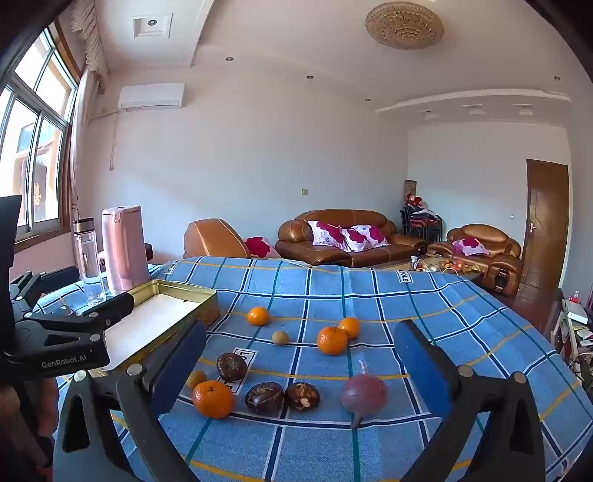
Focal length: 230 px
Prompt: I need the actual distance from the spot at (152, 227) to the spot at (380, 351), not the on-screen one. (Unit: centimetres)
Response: Close to 262.7 centimetres.

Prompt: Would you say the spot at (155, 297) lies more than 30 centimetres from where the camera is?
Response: Yes.

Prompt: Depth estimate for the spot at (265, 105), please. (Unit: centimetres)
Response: Roughly 250.2 centimetres.

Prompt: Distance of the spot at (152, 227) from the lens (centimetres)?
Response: Depth: 218.1 centimetres.

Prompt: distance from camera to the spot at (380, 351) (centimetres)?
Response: Maybe 32.1 centimetres.

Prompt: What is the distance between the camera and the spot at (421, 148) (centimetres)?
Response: Estimated at 378.8 centimetres.

